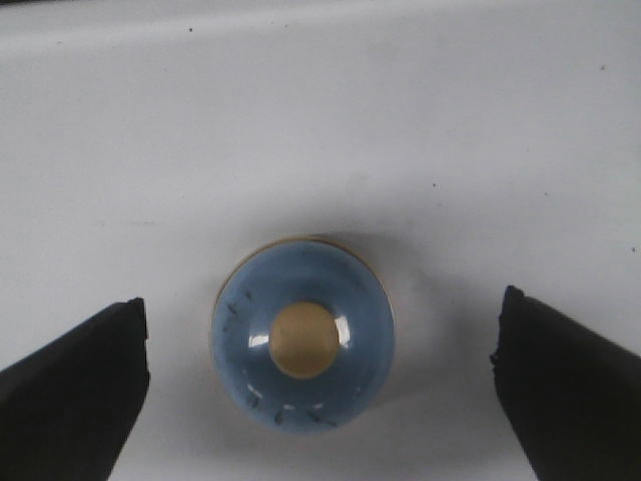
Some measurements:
Teleop here, how wide is the bell so I can set the jaws? Tell me briefly.
I'd put it at 5.6 centimetres.
